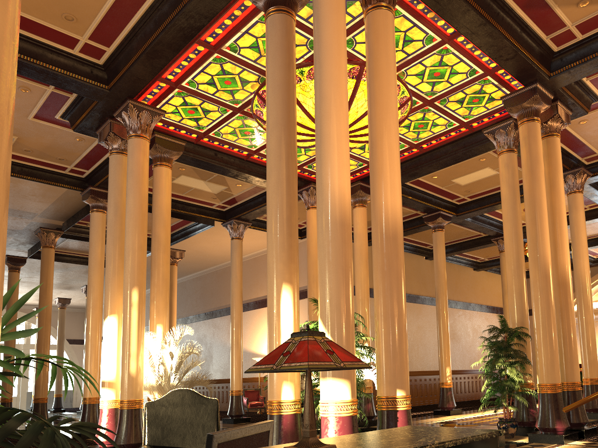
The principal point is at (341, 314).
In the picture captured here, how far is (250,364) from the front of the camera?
20104 mm

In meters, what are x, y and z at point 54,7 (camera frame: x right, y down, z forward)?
(-3.87, -4.11, 6.80)

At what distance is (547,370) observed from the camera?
26.5 ft

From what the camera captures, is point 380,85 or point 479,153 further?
point 479,153

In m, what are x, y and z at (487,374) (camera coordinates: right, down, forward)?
(2.57, 1.03, 8.73)

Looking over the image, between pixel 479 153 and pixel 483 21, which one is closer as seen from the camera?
pixel 483 21

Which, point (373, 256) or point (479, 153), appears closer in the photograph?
point (373, 256)

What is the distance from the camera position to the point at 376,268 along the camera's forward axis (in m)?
5.52

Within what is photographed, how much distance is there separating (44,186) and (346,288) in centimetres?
1158

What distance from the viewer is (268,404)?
5.36 metres

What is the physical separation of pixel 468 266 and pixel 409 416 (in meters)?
18.3

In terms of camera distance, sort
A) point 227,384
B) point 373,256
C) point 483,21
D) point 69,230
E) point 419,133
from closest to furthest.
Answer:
point 373,256
point 483,21
point 419,133
point 69,230
point 227,384

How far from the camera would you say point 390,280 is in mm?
5434

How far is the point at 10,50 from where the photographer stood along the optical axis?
0.93m

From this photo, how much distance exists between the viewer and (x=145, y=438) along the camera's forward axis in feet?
12.4

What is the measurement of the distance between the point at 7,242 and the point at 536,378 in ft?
77.8

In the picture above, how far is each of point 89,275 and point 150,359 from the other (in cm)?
404

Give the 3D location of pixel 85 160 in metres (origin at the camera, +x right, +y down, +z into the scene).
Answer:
(-5.72, -3.45, 11.35)

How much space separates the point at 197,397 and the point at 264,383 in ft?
50.8

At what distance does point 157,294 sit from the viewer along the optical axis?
9473 millimetres

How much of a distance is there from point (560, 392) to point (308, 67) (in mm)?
6614

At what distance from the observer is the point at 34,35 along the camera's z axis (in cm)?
731

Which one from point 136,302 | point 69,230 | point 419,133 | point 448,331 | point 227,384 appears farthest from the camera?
point 227,384
